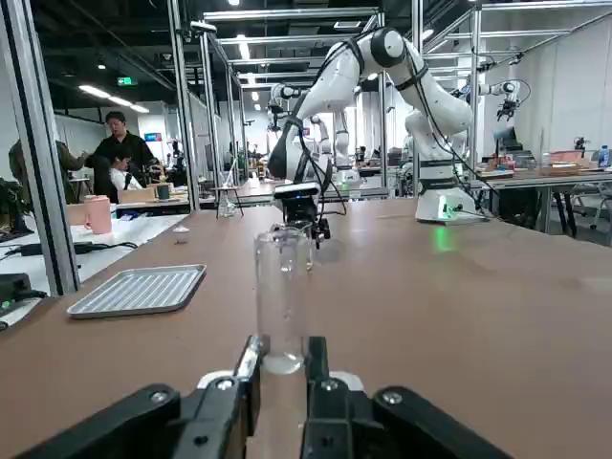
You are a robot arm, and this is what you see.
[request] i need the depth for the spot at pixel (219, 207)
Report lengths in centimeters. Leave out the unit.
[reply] 167.1
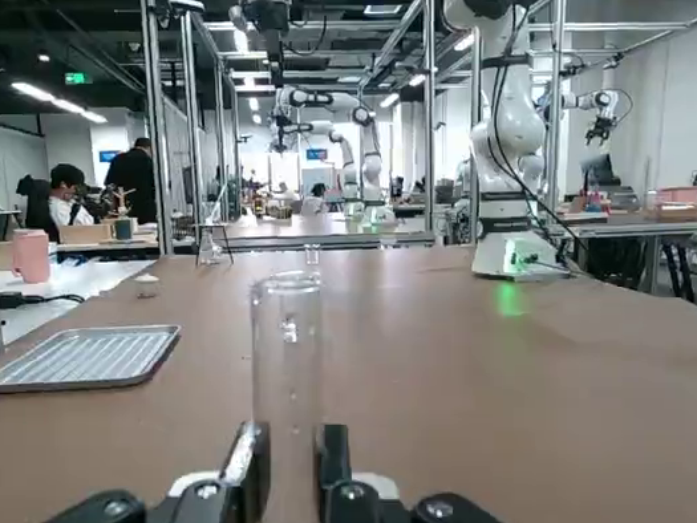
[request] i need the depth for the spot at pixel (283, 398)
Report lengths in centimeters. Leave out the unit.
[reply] 13.5
